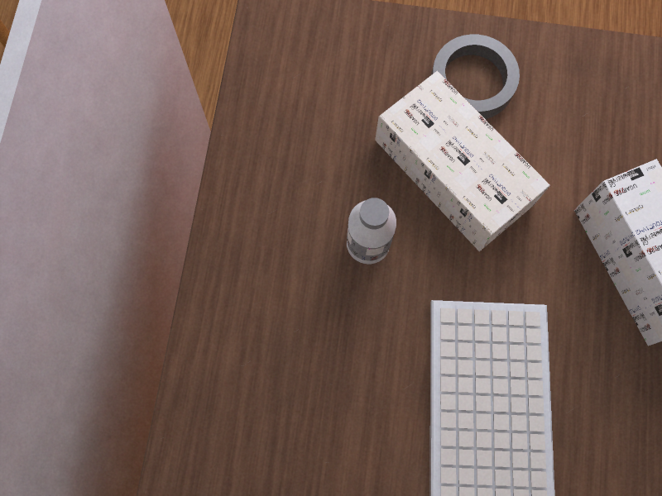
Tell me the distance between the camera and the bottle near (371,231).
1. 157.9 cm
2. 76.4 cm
2
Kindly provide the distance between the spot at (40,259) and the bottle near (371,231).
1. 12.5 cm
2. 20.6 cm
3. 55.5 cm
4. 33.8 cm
4
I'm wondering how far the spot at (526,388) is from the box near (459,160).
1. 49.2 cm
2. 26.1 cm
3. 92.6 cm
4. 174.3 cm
2
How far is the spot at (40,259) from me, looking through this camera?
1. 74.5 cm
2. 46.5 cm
1
